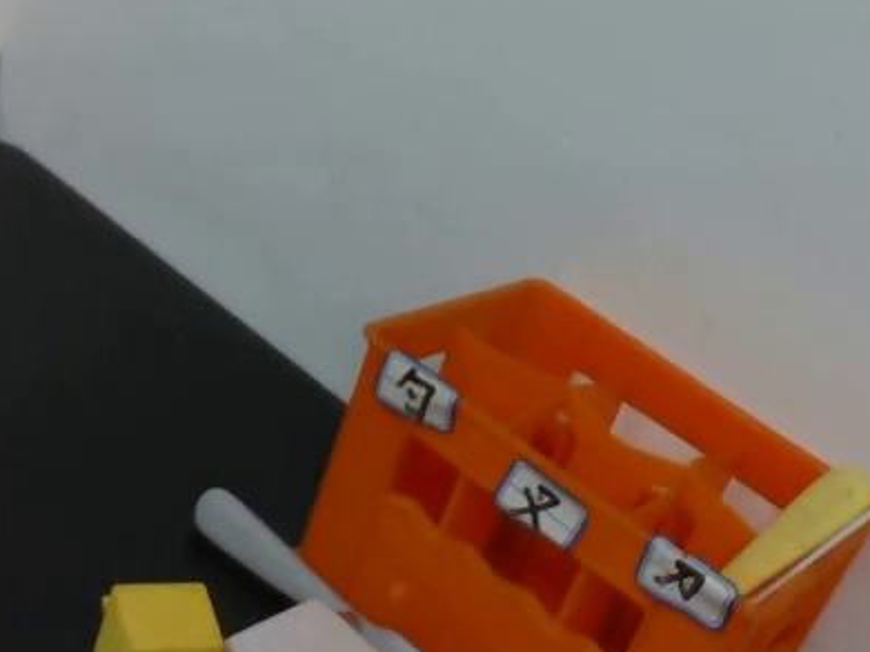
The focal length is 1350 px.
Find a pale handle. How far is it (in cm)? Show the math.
Pixel: (230, 526)
Edges: (200, 498), (312, 599)
Size in pixels = sqrt((312 - 200)^2 + (599 - 498)^2) = 151 px
Real size ≈ 6.8 cm
Distance from the camera = focal length * real size / size in pixels = 1350 * 6.8 / 151 = 60.8 cm
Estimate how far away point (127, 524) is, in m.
0.583
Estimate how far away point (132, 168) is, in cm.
79.8
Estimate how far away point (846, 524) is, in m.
0.563
